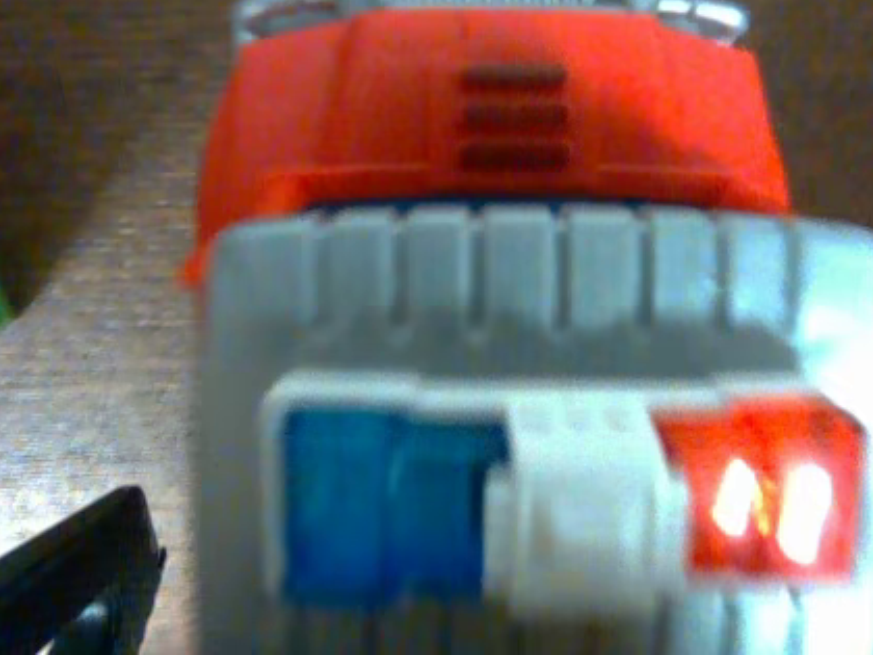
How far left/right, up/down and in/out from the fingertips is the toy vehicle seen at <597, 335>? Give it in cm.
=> right: 1.0 centimeters, then up: 5.1 centimeters, then back: 3.4 centimeters
